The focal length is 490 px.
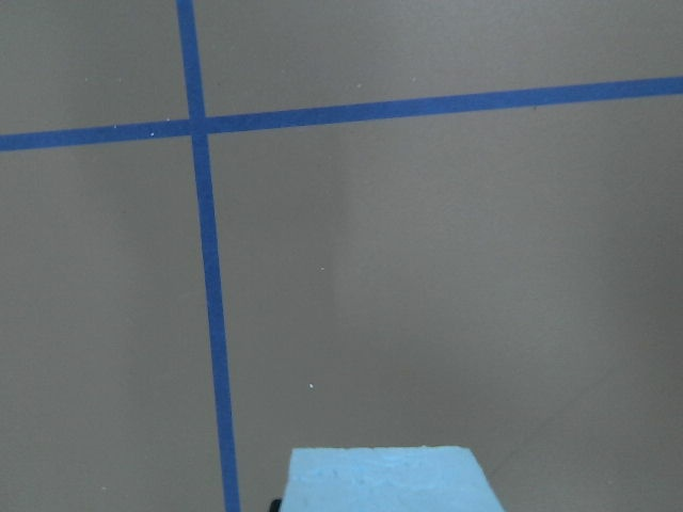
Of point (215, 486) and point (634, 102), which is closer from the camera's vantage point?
point (634, 102)

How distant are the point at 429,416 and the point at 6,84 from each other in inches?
13.07

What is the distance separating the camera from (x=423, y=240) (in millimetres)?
296

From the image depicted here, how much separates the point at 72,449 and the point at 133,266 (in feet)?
0.424

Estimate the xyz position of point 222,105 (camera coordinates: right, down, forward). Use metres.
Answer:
(-0.072, -0.090, 0.296)

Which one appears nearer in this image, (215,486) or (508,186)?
(508,186)

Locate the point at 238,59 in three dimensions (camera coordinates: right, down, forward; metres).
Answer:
(-0.061, -0.116, 0.293)

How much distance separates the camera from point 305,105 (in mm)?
293

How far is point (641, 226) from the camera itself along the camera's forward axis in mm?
288

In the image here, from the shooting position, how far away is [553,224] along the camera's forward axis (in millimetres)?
291

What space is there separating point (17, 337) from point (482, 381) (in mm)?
296

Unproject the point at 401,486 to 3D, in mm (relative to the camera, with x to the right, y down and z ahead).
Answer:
(16, 61, 129)

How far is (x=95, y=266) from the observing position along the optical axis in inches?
12.15

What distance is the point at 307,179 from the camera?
0.297 meters

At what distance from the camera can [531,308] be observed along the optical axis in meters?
0.295

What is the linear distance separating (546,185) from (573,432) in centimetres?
15.2

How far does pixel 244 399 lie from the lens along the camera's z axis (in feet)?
1.018

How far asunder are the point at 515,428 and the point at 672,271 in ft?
0.431

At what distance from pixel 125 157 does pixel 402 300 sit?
0.191 m

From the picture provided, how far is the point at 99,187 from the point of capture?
0.998 ft

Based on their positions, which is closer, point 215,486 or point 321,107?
point 321,107
